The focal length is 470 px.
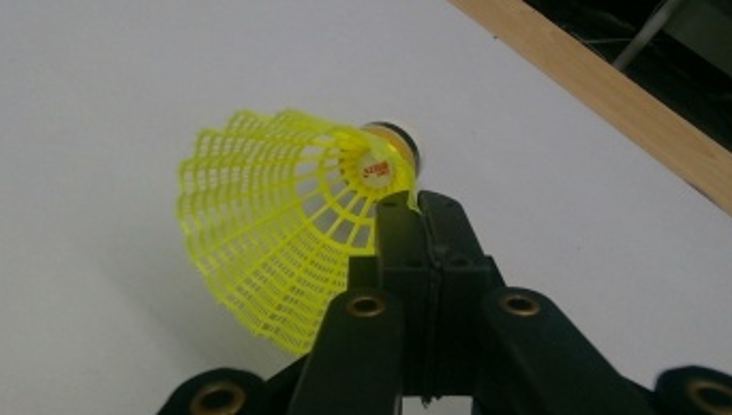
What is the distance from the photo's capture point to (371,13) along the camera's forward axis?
25.4 centimetres

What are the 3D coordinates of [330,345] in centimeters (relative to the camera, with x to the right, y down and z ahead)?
(-0.5, 1.9, 6.4)

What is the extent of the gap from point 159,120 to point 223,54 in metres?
0.048

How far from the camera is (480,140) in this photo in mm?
221

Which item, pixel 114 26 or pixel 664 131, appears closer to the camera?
pixel 114 26

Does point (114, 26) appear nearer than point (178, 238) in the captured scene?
No

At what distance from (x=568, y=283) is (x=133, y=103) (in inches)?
7.34

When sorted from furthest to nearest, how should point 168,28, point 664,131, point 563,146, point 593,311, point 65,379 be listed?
1. point 664,131
2. point 563,146
3. point 168,28
4. point 593,311
5. point 65,379

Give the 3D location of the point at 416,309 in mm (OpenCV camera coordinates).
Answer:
(9, 17, 80)

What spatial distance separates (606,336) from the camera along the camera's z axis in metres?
0.179

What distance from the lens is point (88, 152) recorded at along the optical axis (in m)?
0.164

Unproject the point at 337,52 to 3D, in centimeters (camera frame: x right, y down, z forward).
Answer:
(-1.4, -7.7, 22.9)

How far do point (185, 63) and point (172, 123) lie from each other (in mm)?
35

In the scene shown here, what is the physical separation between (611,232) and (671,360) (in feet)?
0.190

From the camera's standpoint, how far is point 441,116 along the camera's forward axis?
22.3 centimetres

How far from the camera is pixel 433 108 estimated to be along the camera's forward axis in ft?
0.739

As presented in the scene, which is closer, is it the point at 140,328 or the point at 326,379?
the point at 326,379

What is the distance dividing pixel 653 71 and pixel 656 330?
1.626 metres

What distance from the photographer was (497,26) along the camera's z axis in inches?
12.29

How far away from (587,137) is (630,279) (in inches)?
3.20

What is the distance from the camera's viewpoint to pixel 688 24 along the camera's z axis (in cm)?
127.9

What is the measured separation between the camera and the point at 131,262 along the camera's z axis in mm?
147

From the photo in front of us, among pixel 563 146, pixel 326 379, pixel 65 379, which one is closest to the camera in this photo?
pixel 326 379
